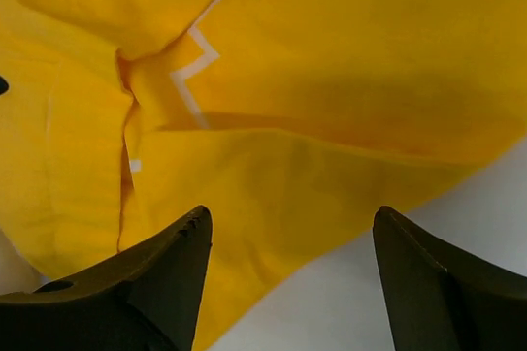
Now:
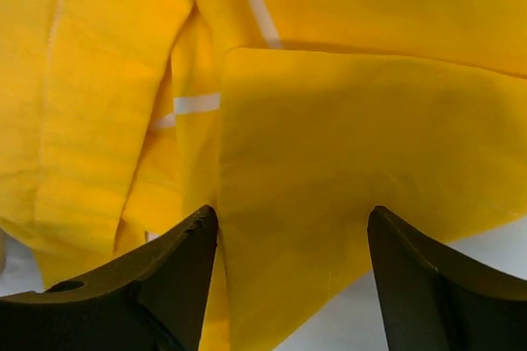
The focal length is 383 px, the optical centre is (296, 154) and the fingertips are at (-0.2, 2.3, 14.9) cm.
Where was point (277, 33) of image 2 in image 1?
[199, 108]
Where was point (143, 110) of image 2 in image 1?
[114, 168]
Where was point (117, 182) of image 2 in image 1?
[110, 222]
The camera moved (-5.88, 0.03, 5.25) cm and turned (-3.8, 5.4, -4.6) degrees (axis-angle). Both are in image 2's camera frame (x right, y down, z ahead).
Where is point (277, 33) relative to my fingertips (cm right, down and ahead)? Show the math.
Match in image 1: (199, 108)
Lens distortion: small
Corrected for the turn = (199, 108) rotated by (3.8, -5.4, 4.6) degrees = (163, 71)
Disparity in x = 163 - 277 = -114 px
Pixels from centre = 163 - 296 = -133 px
Depth = (focal length * move right - pixels from centre * move ahead) / disparity = (383 * (-5.88) - (-133) * 5.25) / (-114) = (-2252.04 - (-698.25)) / (-114) = -1553.79 / (-114) = 13.6 cm
Right of the camera = (x - centre x) * depth / focal length = (277 - 296) * 13.6 / 383 = -0.7 cm
Down from the camera = (y - centre y) * depth / focal length = (33 - 154) * 13.6 / 383 = -4.3 cm
Offset = (right, down, depth) - fingertips = (-0.7, -4.3, 13.6) - (-0.2, 2.3, 14.9) = (-0.5, -6.6, -1.3) cm
Between the fingers? no
